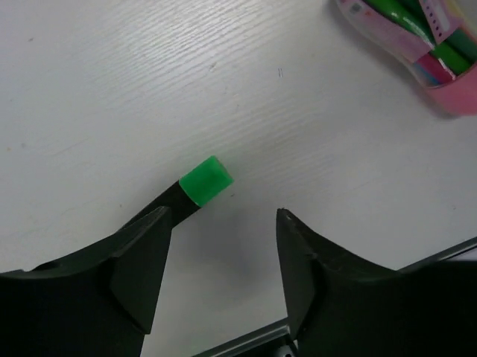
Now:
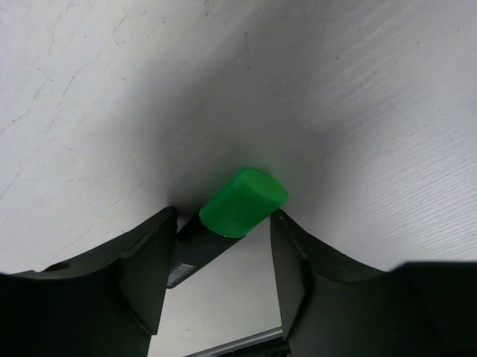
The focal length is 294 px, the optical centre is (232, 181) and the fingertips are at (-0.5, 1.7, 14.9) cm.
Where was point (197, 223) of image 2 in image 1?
[176, 187]
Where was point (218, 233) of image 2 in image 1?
[191, 199]
